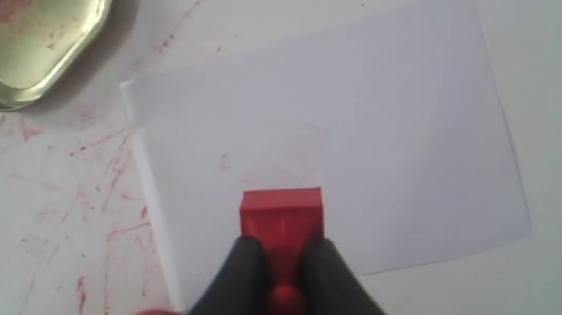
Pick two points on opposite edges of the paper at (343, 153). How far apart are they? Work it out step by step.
Physical size: about 15.7 cm
Endpoints: (151, 204), (503, 112)
Size in the image = sqrt((503 - 151)^2 + (204 - 112)^2) = 364 px
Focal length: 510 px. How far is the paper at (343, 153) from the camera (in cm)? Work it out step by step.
Depth = focal length * physical size / size in the image = 510 * 15.7 / 364 = 22.0 cm
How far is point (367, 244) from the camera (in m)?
0.219
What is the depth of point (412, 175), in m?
0.219
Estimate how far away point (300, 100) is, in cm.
22.4
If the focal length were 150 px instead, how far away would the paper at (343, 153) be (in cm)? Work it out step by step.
Depth = focal length * physical size / size in the image = 150 * 15.7 / 364 = 6.5 cm
